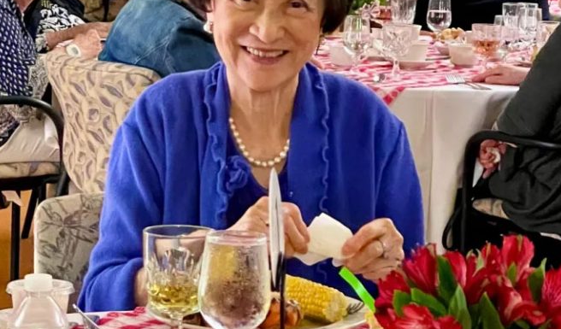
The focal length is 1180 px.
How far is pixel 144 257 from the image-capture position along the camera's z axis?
1.48 meters

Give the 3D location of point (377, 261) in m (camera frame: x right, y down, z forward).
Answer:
(0.15, 0.15, 1.77)

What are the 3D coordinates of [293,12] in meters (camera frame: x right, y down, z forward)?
(0.02, -0.25, 1.96)

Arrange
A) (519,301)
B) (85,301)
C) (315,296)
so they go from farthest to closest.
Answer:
1. (85,301)
2. (315,296)
3. (519,301)

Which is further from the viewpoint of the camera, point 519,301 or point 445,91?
point 445,91

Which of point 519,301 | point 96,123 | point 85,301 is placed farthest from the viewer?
point 96,123

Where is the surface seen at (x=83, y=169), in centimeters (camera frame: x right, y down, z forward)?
(-62, 2, 369)

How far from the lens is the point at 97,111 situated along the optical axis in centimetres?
351

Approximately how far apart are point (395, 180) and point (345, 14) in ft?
1.01

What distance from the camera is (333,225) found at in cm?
170

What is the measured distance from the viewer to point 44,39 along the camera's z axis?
5.19 metres

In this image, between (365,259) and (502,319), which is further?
(365,259)

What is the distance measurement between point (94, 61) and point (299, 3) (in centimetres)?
170

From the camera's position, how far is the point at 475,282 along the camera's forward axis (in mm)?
1174

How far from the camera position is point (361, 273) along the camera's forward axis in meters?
1.77

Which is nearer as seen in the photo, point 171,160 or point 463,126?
point 171,160

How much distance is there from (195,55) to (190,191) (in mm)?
1492

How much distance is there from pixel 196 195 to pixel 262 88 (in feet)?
0.69

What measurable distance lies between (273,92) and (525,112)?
5.32ft

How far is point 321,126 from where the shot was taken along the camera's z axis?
2037 millimetres

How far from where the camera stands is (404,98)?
3589mm

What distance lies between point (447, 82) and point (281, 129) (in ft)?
5.89

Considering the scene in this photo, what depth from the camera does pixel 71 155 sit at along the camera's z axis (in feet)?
12.3
